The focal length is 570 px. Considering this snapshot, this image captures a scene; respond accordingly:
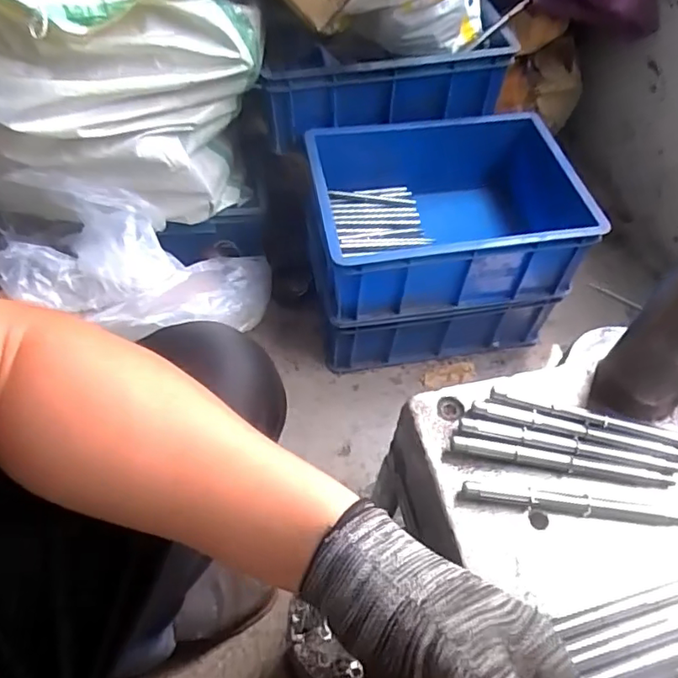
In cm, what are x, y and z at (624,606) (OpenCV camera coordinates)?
(18.4, 17.2, 36.5)

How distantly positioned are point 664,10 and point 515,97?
11.40 inches

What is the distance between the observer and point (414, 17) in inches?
32.31

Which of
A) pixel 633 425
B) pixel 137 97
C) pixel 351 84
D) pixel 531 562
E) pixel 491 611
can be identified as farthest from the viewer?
pixel 351 84

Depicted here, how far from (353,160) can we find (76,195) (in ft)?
1.455

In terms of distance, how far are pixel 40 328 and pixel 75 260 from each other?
59.8cm

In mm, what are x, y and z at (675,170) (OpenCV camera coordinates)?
(710, -356, 1195)

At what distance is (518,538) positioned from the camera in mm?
396

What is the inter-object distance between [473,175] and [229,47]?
467 mm

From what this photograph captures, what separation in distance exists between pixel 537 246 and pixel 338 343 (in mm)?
323

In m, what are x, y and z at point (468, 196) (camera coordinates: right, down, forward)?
(0.237, -0.260, 1.033)

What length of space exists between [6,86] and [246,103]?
1.341 ft

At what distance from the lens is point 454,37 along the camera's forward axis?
34.60 inches

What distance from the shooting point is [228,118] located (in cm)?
90.8

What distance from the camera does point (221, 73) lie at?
2.603 ft

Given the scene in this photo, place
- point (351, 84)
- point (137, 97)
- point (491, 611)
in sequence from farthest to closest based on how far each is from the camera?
1. point (351, 84)
2. point (137, 97)
3. point (491, 611)

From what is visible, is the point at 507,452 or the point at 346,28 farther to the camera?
the point at 346,28

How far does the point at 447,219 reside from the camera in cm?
100.0

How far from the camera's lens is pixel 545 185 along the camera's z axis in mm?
1002

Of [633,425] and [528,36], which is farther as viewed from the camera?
[528,36]

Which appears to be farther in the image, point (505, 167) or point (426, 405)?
point (505, 167)

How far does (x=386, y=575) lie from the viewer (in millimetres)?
261

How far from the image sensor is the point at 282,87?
84.7cm
